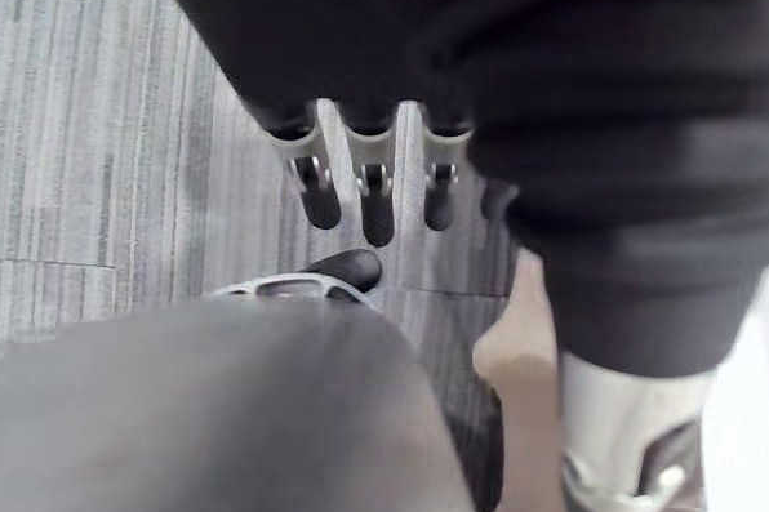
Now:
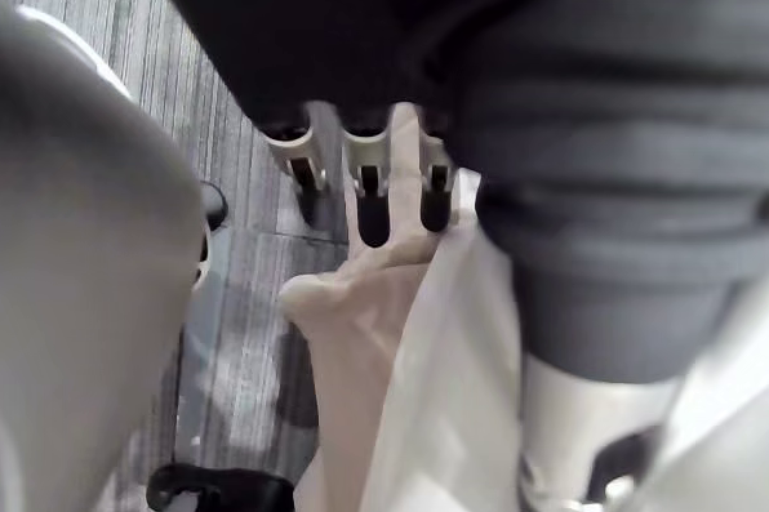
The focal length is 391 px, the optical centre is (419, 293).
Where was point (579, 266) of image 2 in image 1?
moved
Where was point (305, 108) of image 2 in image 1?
on the gripper
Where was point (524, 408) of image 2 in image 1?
on the gripper
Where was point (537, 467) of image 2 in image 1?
on the gripper
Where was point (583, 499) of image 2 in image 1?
on the gripper
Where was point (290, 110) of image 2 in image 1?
on the gripper
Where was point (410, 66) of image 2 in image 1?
on the gripper
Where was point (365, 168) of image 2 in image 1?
on the gripper
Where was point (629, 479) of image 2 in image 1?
on the gripper
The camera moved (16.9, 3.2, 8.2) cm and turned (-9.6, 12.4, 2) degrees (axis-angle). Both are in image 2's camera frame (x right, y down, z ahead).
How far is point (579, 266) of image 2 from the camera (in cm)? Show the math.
Match in image 1: it moved, so can't triangulate
Depth ~ 6.3 cm
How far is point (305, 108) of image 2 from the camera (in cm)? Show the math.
Match in image 1: it moves with the camera, so can't triangulate
Depth ~ 9.4 cm
